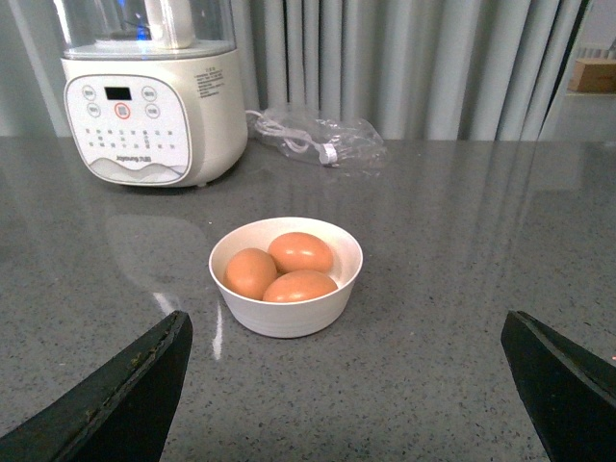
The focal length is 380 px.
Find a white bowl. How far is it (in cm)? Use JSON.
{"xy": [300, 318], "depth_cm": 26.6}
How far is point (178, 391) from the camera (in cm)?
9.3
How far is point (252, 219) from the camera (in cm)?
45.2
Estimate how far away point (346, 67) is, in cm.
66.1
